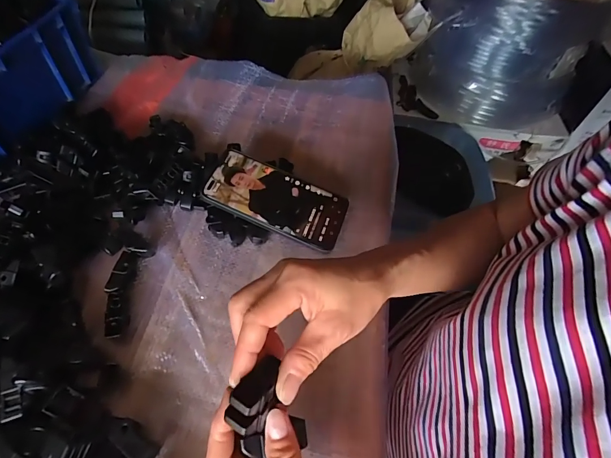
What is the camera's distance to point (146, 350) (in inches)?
13.29

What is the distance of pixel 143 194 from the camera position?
0.399 metres

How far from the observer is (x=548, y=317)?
0.205 metres

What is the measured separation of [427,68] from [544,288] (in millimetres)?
874

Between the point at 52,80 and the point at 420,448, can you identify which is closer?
the point at 420,448

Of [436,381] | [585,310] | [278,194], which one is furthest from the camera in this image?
[278,194]

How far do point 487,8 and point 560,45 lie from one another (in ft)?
0.555

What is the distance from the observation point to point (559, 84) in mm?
844

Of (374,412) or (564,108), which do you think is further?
(564,108)

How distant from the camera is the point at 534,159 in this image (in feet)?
3.242

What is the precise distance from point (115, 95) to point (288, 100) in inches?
11.30

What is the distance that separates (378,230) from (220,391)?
0.787 ft

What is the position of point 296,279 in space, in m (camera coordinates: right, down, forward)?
(-0.008, 0.032, 0.235)

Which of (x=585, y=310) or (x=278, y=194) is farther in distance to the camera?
(x=278, y=194)

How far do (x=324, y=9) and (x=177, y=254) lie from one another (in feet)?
3.551

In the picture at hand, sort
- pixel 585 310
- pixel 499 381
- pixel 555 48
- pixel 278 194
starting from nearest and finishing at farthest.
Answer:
pixel 585 310
pixel 499 381
pixel 278 194
pixel 555 48

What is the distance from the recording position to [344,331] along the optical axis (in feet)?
0.794

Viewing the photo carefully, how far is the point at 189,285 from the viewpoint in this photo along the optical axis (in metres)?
0.371

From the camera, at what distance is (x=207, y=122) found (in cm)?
50.7

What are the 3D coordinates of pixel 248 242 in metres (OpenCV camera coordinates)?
(-0.069, 0.014, 0.406)

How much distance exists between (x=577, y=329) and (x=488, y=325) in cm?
4.5

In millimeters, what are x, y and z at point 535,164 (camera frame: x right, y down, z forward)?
(612, -181, 992)

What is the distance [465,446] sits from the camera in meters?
0.224
